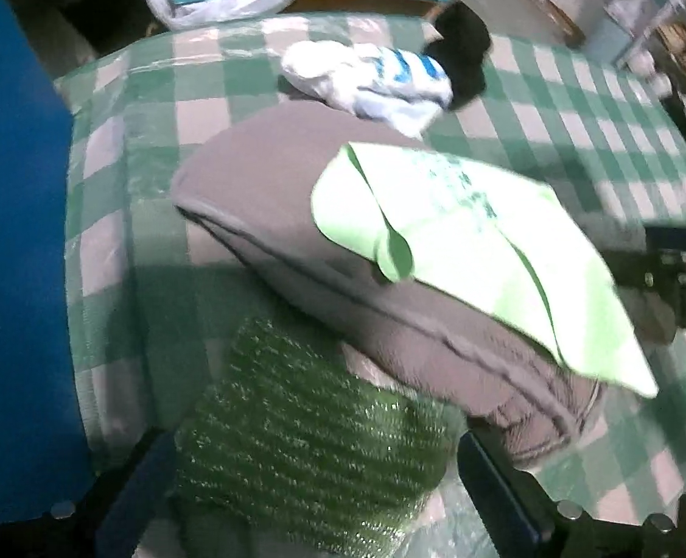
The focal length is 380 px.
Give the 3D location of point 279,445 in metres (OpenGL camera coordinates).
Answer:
(-0.025, -0.066, -0.136)

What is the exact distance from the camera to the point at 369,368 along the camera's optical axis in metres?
0.16

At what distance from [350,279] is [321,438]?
0.06 metres

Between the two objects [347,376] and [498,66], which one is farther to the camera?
[498,66]

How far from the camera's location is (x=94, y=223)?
0.15 meters

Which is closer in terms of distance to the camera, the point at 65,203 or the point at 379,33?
the point at 65,203

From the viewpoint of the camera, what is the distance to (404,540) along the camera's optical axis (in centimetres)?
13.4

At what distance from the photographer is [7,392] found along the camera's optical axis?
78 mm

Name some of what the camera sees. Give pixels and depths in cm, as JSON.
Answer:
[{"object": "green knitted cloth", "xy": [310, 451], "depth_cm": 13.8}]

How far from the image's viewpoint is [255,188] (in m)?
0.15

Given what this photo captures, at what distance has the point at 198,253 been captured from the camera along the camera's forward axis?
0.15 m

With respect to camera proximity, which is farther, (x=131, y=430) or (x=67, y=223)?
(x=67, y=223)

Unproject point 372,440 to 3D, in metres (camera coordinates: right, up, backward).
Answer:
(0.013, -0.065, -0.140)

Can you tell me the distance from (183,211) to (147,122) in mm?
66

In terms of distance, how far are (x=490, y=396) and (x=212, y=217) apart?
0.13 meters

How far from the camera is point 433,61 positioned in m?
0.18

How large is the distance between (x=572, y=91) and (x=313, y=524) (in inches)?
15.56

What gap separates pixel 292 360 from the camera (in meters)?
0.15
